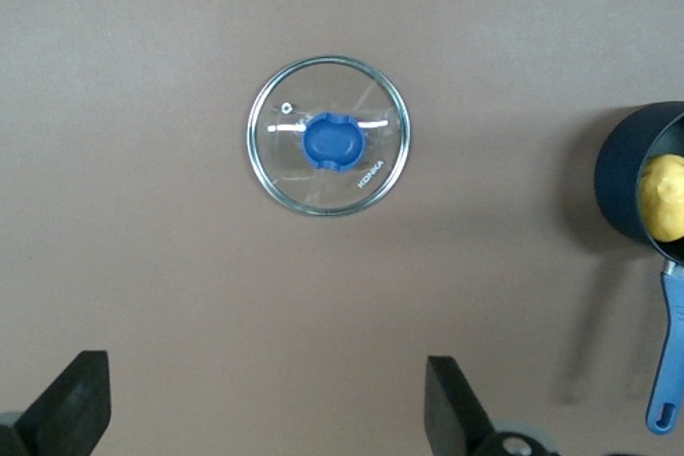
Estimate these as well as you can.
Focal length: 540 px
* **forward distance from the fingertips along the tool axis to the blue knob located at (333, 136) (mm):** 362
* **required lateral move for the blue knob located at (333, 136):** right
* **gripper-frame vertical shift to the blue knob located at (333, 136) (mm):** 76 up
